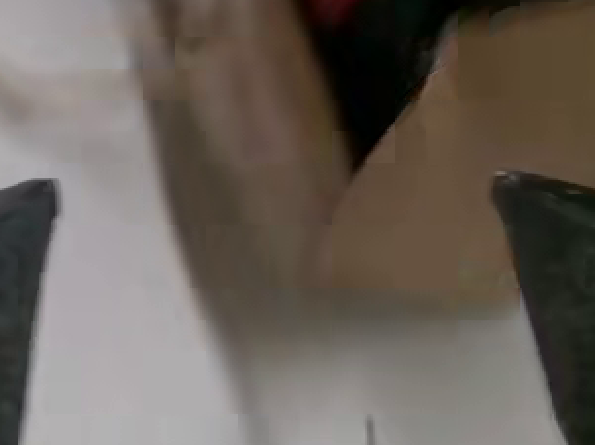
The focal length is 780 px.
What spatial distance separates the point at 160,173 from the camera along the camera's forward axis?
21.1 centimetres

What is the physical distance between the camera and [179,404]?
7.12 inches

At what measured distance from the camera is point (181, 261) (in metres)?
0.200

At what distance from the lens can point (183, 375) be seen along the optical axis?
0.607ft

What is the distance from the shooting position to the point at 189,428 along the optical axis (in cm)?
17.9

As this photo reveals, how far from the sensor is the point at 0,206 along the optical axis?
3.25 inches
